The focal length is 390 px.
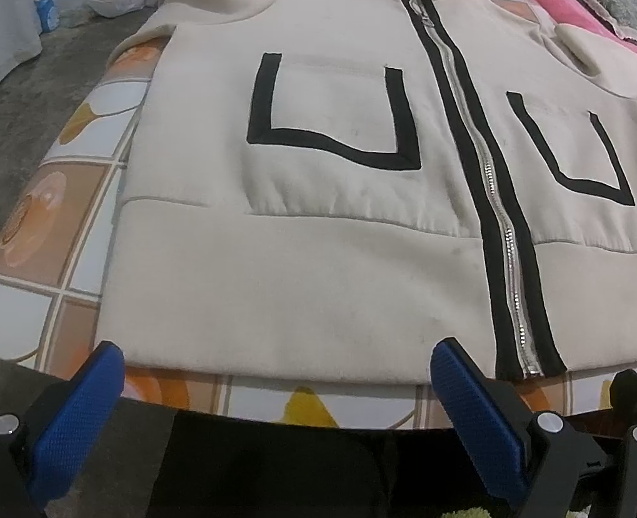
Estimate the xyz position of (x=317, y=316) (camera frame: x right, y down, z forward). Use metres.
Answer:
(0.000, 0.028, 0.186)

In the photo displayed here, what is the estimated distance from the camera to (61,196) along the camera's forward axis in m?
0.214

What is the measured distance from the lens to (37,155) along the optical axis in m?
0.829

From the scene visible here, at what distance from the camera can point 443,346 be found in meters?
0.110

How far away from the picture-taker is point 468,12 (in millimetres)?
412

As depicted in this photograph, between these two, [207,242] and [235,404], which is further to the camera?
[207,242]

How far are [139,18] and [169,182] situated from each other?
1.516m

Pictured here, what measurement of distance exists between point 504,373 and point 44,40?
6.114ft

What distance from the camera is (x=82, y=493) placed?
1.627 feet

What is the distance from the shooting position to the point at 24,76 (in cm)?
100.3

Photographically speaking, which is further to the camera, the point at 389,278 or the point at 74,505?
the point at 74,505

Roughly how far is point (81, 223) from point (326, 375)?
170 millimetres

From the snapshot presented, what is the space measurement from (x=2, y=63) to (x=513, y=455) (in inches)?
64.70

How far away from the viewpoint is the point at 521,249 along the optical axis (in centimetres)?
21.6

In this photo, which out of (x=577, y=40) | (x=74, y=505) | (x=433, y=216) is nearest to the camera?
(x=433, y=216)

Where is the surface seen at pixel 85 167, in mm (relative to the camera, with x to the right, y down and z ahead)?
(-163, -64, 230)

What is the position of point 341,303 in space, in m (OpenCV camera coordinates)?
(0.011, 0.022, 0.191)

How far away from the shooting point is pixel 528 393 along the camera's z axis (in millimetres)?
178

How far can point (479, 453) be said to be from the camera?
82 millimetres

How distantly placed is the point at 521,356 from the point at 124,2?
5.763 ft

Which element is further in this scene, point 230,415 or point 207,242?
point 207,242

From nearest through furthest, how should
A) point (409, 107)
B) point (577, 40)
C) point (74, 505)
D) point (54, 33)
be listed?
point (409, 107) < point (577, 40) < point (74, 505) < point (54, 33)

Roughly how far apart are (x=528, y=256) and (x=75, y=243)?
0.275 m
